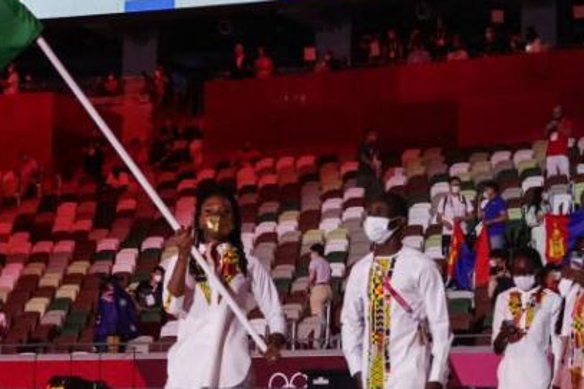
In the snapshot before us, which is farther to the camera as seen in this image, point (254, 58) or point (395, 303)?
point (254, 58)

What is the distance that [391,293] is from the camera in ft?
26.7

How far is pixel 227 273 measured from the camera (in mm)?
8601

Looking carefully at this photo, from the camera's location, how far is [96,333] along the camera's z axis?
21244mm

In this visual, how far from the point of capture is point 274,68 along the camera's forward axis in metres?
35.7

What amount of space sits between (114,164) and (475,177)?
7.39 m

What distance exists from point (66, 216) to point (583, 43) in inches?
417

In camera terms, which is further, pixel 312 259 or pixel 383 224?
pixel 312 259

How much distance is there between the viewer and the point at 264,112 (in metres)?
29.5

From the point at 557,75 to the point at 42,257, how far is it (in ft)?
29.6

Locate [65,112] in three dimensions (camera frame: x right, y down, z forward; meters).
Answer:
(-4.32, -1.56, 31.40)

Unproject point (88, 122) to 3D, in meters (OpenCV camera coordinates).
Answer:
(-3.96, -1.40, 32.09)

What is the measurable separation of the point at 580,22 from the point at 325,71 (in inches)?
280

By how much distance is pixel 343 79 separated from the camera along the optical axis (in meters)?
29.2

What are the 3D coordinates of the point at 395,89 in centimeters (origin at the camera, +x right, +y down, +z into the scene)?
(179, -181, 2858)

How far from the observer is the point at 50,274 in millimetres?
26054

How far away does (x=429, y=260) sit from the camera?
8.08 metres

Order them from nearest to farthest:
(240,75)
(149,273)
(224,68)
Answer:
(149,273) < (240,75) < (224,68)

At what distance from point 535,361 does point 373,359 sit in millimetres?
3503

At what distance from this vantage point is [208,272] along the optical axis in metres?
8.41

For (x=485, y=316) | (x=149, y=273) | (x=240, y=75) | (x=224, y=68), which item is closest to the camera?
(x=485, y=316)

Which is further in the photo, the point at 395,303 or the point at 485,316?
the point at 485,316

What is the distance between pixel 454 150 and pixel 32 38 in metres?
19.0
